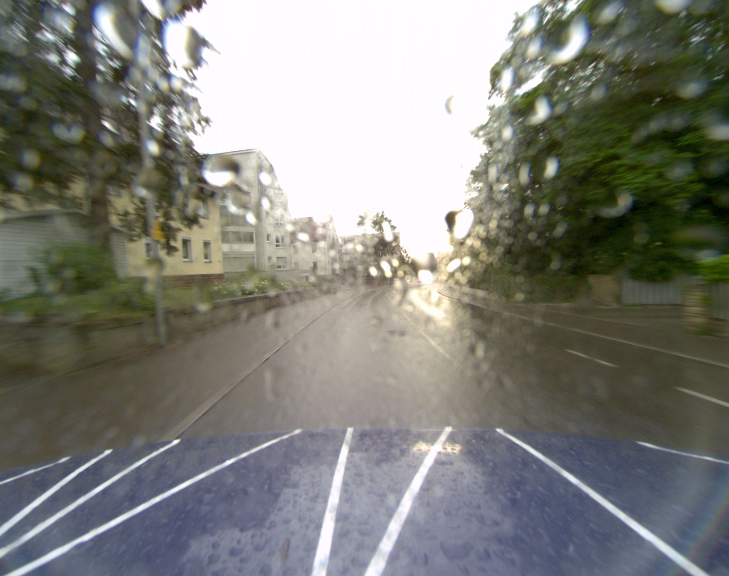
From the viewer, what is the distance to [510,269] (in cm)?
1567

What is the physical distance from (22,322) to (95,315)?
910 millimetres

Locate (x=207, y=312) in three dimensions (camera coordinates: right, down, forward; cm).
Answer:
(-461, 71, 830)

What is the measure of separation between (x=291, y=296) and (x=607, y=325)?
1448 centimetres

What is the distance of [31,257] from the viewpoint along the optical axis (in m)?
6.21

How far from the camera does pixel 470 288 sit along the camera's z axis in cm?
2371

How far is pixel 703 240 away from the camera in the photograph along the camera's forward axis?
34.1 ft

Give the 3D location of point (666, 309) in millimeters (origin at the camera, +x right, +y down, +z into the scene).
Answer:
(11046, 770, 11202)

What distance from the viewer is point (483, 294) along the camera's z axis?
19.6 m

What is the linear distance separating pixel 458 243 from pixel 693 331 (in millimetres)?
34988

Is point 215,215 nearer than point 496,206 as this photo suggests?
No

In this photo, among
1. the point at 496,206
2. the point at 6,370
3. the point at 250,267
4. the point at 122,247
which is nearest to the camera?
the point at 6,370

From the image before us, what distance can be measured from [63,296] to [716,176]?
22676 mm

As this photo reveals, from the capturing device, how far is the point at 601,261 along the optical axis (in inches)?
505

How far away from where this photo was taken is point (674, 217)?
39.2 ft

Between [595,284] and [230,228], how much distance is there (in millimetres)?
29927

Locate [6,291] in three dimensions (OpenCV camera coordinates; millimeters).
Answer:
(-7625, 83, 5806)

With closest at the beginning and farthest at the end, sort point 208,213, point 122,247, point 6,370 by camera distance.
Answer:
point 6,370
point 122,247
point 208,213

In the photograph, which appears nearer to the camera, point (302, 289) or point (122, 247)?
point (122, 247)

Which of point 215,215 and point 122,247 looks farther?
point 215,215

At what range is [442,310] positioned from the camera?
46.2 feet

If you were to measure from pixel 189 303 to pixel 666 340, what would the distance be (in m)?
11.6

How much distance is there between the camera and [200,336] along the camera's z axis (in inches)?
314
